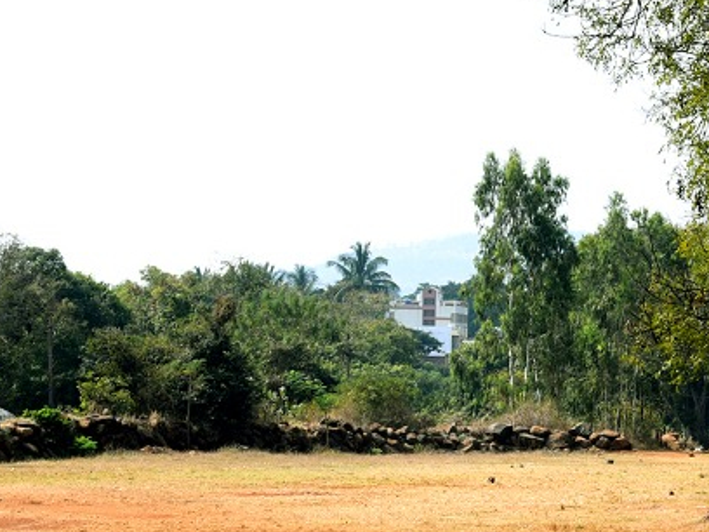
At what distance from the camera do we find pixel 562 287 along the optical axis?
6556 cm

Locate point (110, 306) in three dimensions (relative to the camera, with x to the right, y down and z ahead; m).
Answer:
(-10.55, 1.84, 74.47)

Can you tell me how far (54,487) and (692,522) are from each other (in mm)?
12889

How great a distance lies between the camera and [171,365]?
49.3 metres

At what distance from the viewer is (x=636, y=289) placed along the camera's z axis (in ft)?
207

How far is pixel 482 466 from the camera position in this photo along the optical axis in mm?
43655

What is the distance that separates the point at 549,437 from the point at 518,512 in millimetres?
31896

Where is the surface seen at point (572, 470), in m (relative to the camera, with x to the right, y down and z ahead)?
(5.51, 5.21, 40.93)

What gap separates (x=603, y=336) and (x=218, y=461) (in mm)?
23976

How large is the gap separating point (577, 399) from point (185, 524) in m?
46.5

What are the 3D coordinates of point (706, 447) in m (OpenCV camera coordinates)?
(14.04, 7.30, 63.76)

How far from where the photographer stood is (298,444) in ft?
166

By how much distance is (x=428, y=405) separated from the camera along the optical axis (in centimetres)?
7800

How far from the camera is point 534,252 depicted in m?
65.2

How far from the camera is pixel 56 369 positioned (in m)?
62.8

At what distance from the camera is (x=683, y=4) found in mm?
13428

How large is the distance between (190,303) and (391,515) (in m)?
52.2
